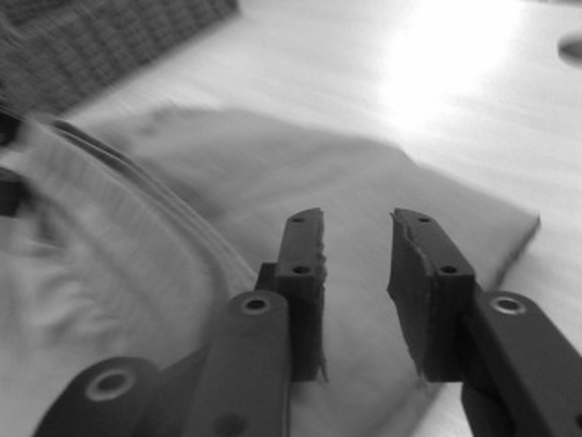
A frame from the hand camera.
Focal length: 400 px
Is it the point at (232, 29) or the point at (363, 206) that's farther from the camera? The point at (232, 29).
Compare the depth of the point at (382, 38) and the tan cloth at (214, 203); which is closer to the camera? The tan cloth at (214, 203).
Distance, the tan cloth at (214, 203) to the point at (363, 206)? 0.08 m.
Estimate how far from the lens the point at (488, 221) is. 0.19 m.
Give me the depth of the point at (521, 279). 0.18 m.
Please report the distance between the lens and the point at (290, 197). 0.22 m.
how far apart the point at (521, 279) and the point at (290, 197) 0.13 m.
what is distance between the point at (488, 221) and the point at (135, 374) 0.18 m.
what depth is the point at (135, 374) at 0.06 m.
